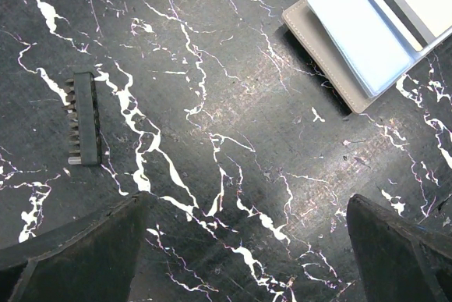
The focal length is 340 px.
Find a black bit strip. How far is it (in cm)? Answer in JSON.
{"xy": [86, 119], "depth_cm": 27.5}
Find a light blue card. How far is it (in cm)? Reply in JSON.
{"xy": [360, 35], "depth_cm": 28.2}
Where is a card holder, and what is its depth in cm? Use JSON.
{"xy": [326, 61], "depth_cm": 27.7}
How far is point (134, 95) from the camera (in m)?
0.286
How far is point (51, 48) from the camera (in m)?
0.283
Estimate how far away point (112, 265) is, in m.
0.112
